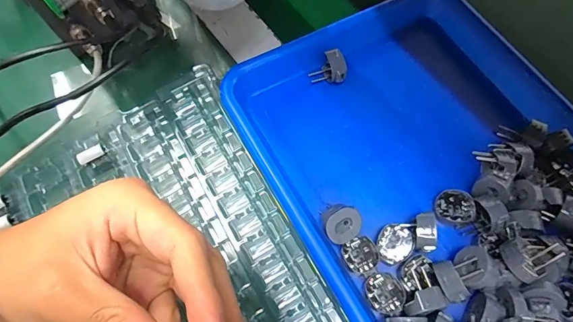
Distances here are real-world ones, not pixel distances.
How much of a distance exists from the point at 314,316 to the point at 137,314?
155 mm

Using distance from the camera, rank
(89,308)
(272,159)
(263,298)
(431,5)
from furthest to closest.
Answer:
(431,5) → (272,159) → (263,298) → (89,308)

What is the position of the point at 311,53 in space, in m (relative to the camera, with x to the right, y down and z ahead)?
(0.022, -0.095, 0.342)

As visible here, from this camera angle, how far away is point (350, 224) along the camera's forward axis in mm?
277

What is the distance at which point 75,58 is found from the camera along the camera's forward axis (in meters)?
0.365

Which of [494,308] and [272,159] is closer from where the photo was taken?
[494,308]

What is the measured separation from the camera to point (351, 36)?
1.167 ft

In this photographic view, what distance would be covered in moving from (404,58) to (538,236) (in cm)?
18.6

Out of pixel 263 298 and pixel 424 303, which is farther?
pixel 263 298

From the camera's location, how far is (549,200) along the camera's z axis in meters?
0.277

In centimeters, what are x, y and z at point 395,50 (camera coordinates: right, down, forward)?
(10.3, -10.5, 36.4)

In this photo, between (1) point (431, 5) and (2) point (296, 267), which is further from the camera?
(1) point (431, 5)

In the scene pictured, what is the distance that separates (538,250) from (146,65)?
14.09 inches

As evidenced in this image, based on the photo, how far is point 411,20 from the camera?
1.229 ft

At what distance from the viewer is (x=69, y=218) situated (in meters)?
0.166

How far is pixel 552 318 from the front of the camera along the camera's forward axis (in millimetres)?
242

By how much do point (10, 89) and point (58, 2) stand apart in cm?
16.5

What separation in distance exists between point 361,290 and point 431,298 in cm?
4.6

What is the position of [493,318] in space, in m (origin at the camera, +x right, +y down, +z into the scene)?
(0.130, 0.099, 0.243)

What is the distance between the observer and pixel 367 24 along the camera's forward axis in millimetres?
360

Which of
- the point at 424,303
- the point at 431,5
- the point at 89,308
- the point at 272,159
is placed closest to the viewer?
the point at 89,308

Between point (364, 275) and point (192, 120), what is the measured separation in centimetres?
18.5

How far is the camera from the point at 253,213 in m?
0.295
